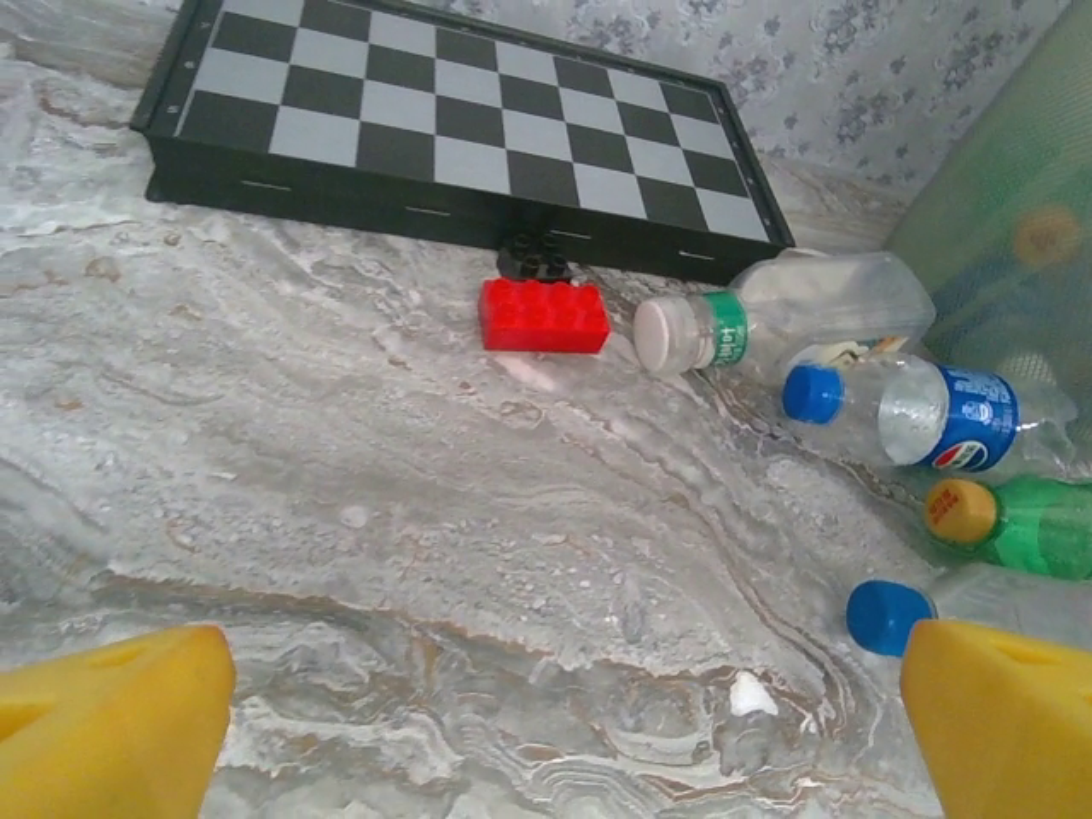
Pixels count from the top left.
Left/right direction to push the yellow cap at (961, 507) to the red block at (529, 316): left.
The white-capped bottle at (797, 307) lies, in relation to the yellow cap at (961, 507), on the left side of it in the image.
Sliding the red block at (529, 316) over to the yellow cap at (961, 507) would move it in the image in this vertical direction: down.
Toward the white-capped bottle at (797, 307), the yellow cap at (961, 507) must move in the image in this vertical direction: up.
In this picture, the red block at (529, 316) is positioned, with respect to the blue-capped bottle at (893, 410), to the left.
